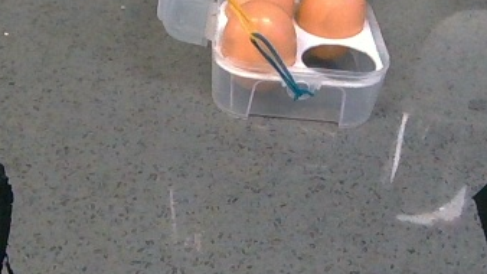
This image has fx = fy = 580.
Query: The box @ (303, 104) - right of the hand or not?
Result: yes
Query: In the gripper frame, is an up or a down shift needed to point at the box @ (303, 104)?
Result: down
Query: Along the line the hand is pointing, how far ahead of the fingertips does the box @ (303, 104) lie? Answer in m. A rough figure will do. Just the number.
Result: 0.19
